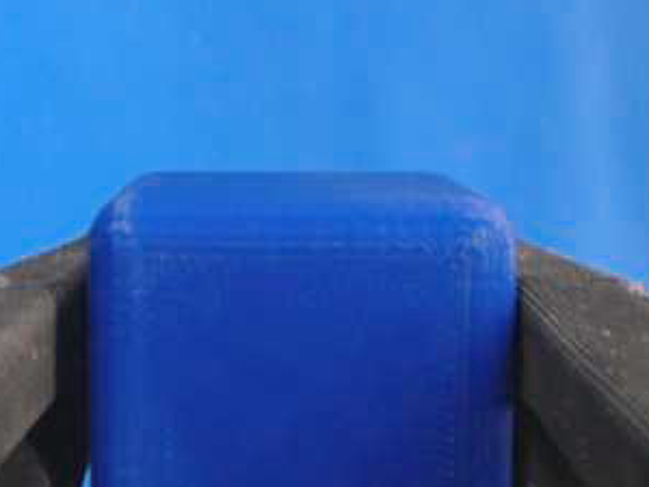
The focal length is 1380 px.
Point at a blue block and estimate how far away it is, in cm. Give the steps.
Pixel: (306, 330)
Opposite edges: (91, 385), (509, 385)
Span in the image = 509 - 91 = 418 px
Actual span: about 4.1 cm
Depth = focal length * actual span / span in the image = 1380 * 4.1 / 418 = 13.5 cm
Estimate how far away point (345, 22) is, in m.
0.395
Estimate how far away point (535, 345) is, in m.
0.133
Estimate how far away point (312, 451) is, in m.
0.135
